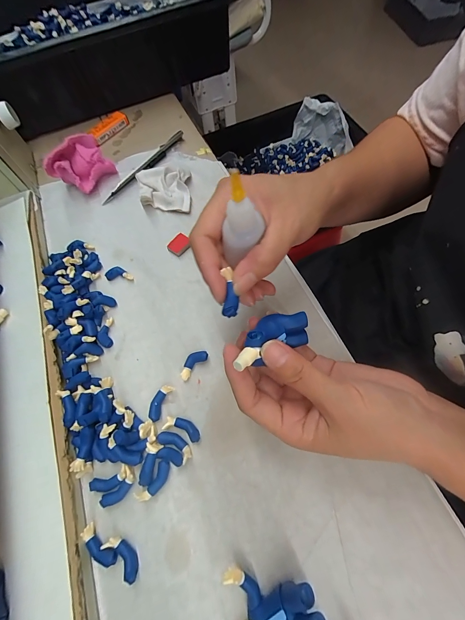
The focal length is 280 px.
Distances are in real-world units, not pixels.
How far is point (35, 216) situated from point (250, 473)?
342mm

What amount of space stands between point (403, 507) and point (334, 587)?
0.217 ft

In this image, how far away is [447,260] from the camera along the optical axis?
0.658 feet

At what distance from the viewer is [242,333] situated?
182 mm

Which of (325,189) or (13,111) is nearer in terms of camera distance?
(325,189)

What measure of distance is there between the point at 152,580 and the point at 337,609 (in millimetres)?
116

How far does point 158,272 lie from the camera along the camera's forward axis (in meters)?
0.287

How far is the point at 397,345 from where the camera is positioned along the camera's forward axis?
0.250 meters

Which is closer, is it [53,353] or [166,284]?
[53,353]

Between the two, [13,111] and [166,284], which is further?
[13,111]

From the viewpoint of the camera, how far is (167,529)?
0.194 metres

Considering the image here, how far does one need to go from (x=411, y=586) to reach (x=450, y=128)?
1.112ft

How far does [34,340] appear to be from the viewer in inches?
9.66

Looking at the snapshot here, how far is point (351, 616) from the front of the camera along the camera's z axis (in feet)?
0.549

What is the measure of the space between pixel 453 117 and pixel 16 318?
0.416m

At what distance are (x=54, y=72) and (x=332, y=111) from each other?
52.8 centimetres

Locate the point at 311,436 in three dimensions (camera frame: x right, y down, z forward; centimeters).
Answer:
(4.6, 7.3, 16.5)

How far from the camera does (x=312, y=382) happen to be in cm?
15.9

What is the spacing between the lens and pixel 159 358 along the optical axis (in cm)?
24.7

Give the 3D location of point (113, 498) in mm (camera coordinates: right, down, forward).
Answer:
(-84, 132, 200)

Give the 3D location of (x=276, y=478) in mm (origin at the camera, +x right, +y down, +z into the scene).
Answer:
(31, 119, 200)

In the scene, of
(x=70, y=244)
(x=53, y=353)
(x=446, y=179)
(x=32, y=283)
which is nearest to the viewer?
(x=446, y=179)

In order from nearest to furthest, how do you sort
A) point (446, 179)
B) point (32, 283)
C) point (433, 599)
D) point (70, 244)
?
point (433, 599) < point (446, 179) < point (32, 283) < point (70, 244)
